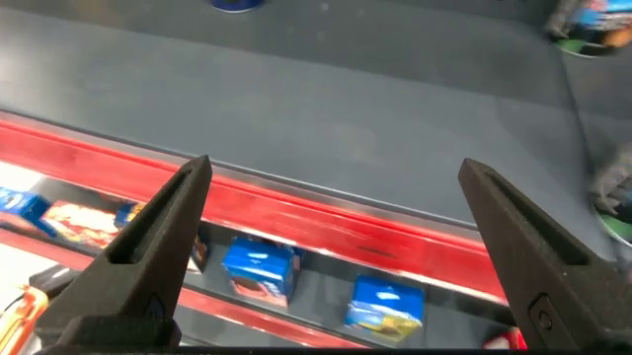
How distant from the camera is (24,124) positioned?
0.822 ft

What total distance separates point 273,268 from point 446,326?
0.34 metres

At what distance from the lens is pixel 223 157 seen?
0.23 metres

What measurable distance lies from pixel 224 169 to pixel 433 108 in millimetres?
168

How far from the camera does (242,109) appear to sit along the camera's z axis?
252 mm

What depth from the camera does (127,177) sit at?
0.24 m

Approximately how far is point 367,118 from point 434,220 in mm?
93

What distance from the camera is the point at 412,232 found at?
0.689 ft

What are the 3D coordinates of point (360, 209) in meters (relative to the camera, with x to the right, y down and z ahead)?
(0.030, 0.021, 0.213)

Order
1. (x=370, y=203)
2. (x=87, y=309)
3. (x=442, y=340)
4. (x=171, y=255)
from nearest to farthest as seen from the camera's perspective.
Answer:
(x=87, y=309) < (x=171, y=255) < (x=370, y=203) < (x=442, y=340)

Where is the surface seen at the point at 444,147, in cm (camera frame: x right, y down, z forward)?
(9.6, -2.2, 23.7)

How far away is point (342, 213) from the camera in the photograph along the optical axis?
21.6 centimetres

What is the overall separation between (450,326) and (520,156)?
0.39 m

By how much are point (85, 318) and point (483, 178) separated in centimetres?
11.3

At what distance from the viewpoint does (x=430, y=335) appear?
51.4cm

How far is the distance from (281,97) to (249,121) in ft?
0.12

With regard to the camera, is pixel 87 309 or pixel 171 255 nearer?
pixel 87 309

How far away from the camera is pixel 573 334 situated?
6.9 cm

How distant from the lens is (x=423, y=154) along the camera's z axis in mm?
232

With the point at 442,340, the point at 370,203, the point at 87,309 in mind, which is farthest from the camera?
the point at 442,340

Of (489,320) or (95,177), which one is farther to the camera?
(489,320)

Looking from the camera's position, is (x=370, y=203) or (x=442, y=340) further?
(x=442, y=340)

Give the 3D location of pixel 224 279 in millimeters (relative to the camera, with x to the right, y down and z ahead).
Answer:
(-127, 145, 454)
